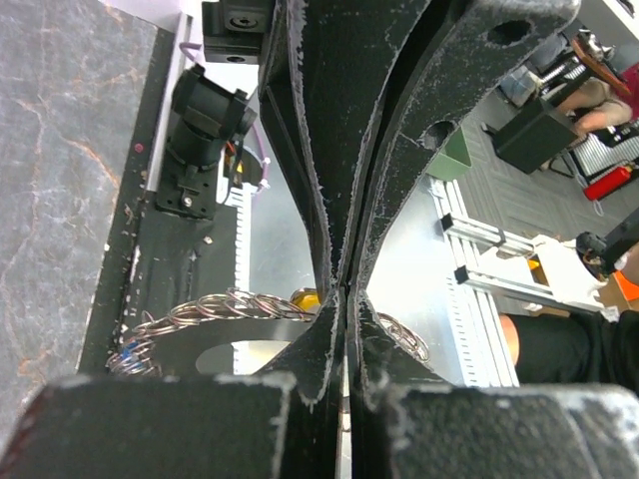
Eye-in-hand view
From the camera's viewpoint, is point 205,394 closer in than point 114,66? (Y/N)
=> Y.
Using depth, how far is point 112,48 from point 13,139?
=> 21.4 centimeters
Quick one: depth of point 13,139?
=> 47.8 centimeters from the camera.
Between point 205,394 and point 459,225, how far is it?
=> They're about 80.4 centimeters apart.
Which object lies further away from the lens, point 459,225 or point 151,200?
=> Farther: point 459,225
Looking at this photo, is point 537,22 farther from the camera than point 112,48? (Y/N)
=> N.
